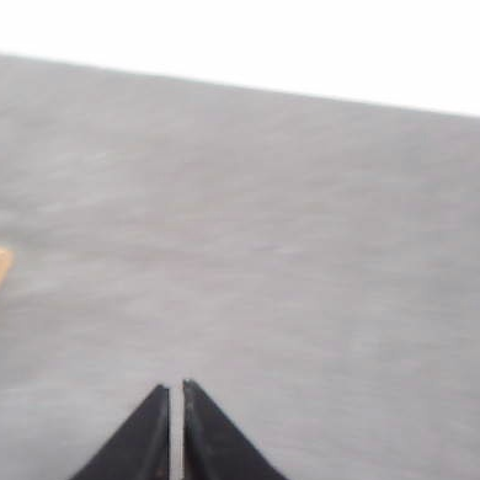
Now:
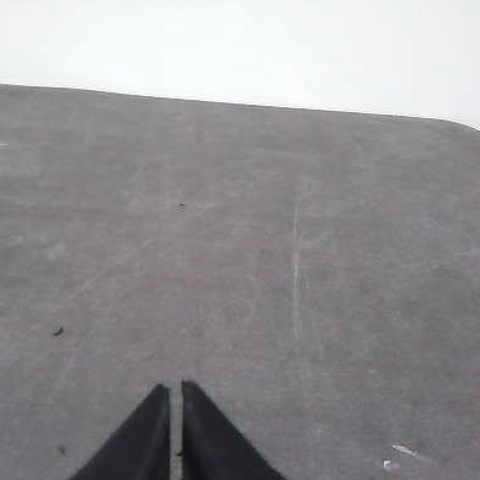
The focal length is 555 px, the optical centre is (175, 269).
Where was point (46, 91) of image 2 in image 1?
[142, 76]
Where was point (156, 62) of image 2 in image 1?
[255, 53]
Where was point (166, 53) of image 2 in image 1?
[267, 45]
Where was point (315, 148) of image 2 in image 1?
[408, 170]
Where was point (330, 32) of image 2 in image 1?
[447, 34]
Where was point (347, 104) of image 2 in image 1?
[453, 107]
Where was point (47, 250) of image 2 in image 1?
[138, 302]
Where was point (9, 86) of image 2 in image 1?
[106, 68]
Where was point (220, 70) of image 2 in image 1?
[321, 65]
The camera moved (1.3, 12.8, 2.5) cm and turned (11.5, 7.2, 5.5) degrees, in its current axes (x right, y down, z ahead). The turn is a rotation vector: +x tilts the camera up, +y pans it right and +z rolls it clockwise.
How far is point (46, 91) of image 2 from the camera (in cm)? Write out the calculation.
Same point in image 1: (142, 76)
Lens distortion: small
Without the rotation = (142, 76) rotated by (-11.5, -7.2, -5.5) degrees = (62, 199)
Parallax in y = 199 - 91 = 108 px
Pixels from centre = 199 - 269 = -70 px
Depth = (focal length · move down - pixels from centre · move ahead) / parallax = (555 · 12.8 - (-70) · 2.5) / 108 = (7104 - (-175)) / 108 = 7279 / 108 = 67.4 cm
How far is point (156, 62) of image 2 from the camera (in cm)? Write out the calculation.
Same point in image 1: (255, 53)
Lens distortion: small
Without the rotation = (255, 53) rotated by (-11.5, -7.2, -5.5) degrees = (168, 172)
Parallax in y = 172 - 62 = 110 px
Pixels from centre = 172 - 269 = -97 px
Depth = (focal length · move down - pixels from centre · move ahead) / parallax = (555 · 12.8 - (-97) · 2.5) / 110 = (7104 - (-242.5)) / 110 = 7346.5 / 110 = 66.8 cm
